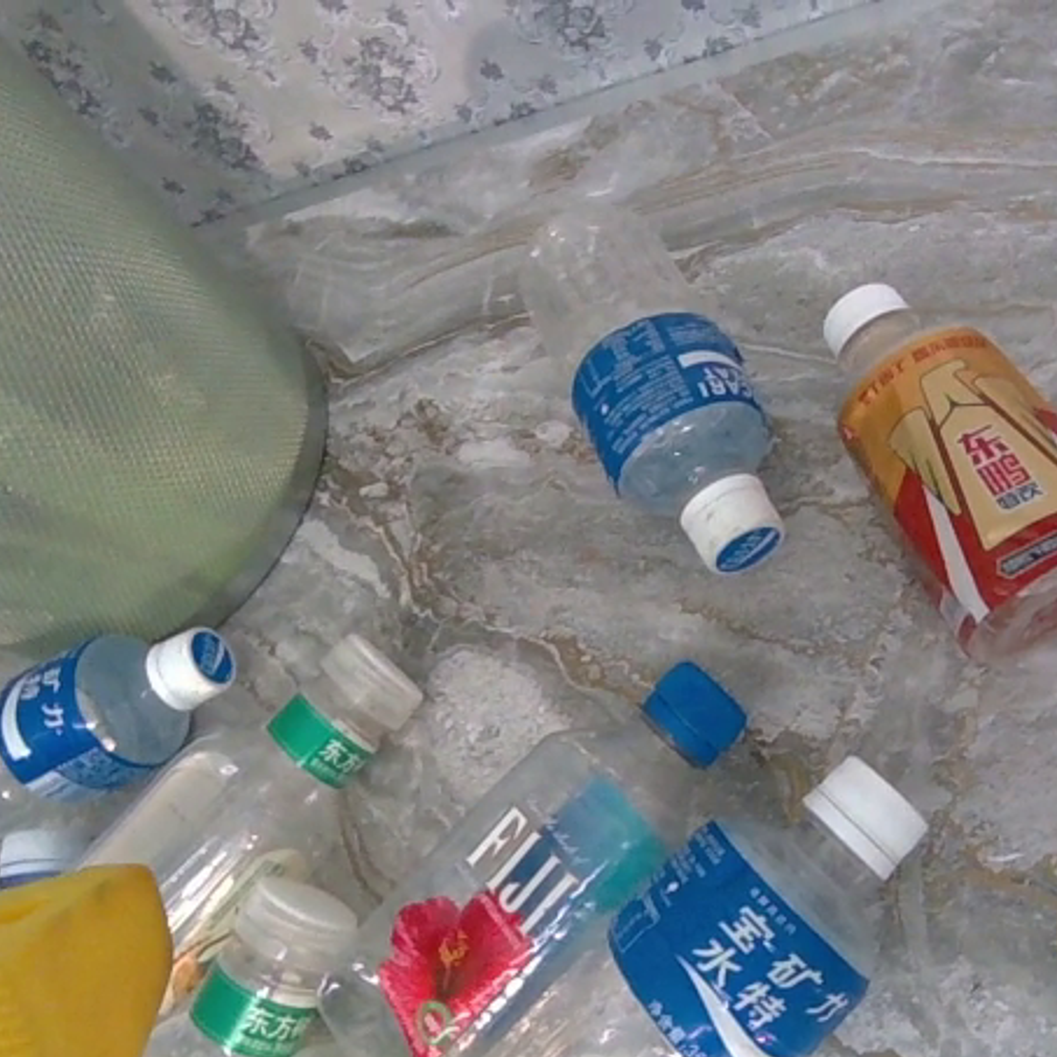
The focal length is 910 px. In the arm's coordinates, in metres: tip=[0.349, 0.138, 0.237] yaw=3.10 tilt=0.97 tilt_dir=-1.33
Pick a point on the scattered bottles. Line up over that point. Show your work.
Scattered bottles: at (675, 421)
Where the gripper would land: (898, 980)
Gap right in the picture ≈ -0.037 m
Gap up in the picture ≈ 0.172 m
Picture right, in the arm's axes = (cos(yaw), sin(yaw)) = (cos(3.10), sin(3.10)) = (-0.999, 0.042)
Picture up, in the arm's axes = (-sin(yaw), cos(yaw)) = (-0.042, -0.999)
Move = gap right · picture right + gap up · picture up = -0.037 · (-0.999, 0.042) + 0.172 · (-0.042, -0.999) = (0.030, -0.173) m
New position = tip + move = (0.349, 0.138) + (0.030, -0.173) = (0.379, -0.035) m
Length of the move = √(0.030² + (-0.173)²) = 0.176 m
Lined up before moving (within 0.02 m)? 0.176 ≥ 0.02, so no
